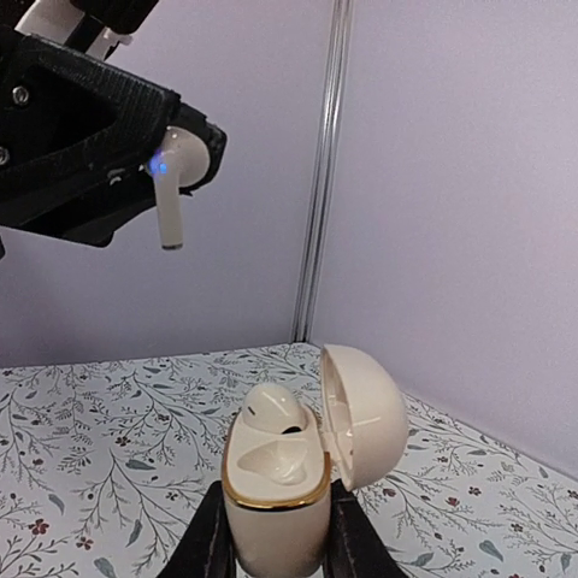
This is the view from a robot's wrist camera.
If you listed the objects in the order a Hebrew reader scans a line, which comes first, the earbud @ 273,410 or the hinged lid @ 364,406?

the hinged lid

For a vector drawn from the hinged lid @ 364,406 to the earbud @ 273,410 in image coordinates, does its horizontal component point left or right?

left

